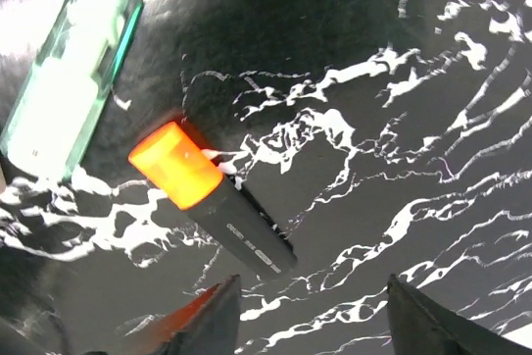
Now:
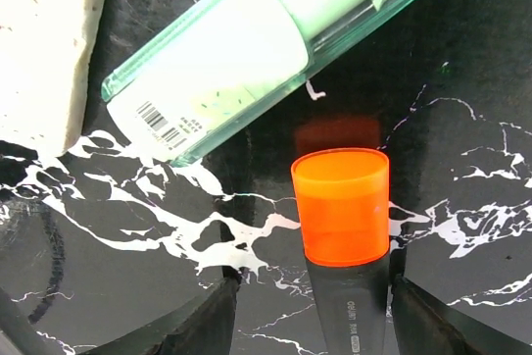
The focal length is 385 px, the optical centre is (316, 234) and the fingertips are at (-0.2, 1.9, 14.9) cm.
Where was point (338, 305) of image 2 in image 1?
[223, 231]
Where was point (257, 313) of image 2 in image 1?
[187, 272]
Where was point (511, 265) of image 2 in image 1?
[327, 161]
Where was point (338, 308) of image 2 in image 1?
[225, 233]
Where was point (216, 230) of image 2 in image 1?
[122, 219]
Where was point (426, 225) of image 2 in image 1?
[248, 157]
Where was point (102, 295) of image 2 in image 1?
[78, 302]
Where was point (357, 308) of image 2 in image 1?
[237, 228]
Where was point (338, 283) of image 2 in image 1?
[207, 214]
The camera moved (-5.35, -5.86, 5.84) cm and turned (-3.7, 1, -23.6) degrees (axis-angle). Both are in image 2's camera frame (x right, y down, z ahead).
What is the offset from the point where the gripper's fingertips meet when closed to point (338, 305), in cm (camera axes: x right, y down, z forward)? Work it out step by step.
In image 1: (223, 231)
Lens distortion: small
With the camera's turn undone = (223, 231) rotated by (3.7, -1, 23.6) degrees = (230, 168)
Disparity in y = 168 - 305 = -137 px
Pixels from centre = 168 - 234 = -66 px
Depth = (focal length * move down - pixels from centre * move ahead) / disparity = (385 * (-5.86) - (-66) * 5.84) / (-137) = (-2256.1 - (-385.44)) / (-137) = -1870.66 / (-137) = 13.7 cm
Right of the camera = (x - centre x) * depth / focal length = (338 - 316) * 13.7 / 385 = 0.8 cm
Down from the camera = (y - centre y) * depth / focal length = (305 - 234) * 13.7 / 385 = 2.5 cm
From the fingertips = (right, down, depth) - fingertips = (0.8, 2.5, 13.7) - (-0.2, 1.9, 14.9) = (1.0, 0.6, -1.2) cm
Is that point where the fingertips would close? yes
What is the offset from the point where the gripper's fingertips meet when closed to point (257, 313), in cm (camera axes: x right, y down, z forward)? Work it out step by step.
In image 1: (187, 272)
Lens distortion: small
With the camera's turn undone = (187, 272) rotated by (3.7, -1, 23.6) degrees = (180, 191)
Disparity in y = 191 - 313 = -122 px
Pixels from centre = 191 - 234 = -43 px
Depth = (focal length * move down - pixels from centre * move ahead) / disparity = (385 * (-5.86) - (-43) * 5.84) / (-122) = (-2256.1 - (-251.12)) / (-122) = -2004.98 / (-122) = 16.4 cm
Right of the camera = (x - centre x) * depth / focal length = (257 - 316) * 16.4 / 385 = -2.5 cm
Down from the camera = (y - centre y) * depth / focal length = (313 - 234) * 16.4 / 385 = 3.4 cm
From the fingertips = (right, down, depth) - fingertips = (-2.5, 3.4, 16.4) - (-0.2, 1.9, 14.9) = (-2.3, 1.5, 1.5) cm
Is that point where the fingertips would close? no
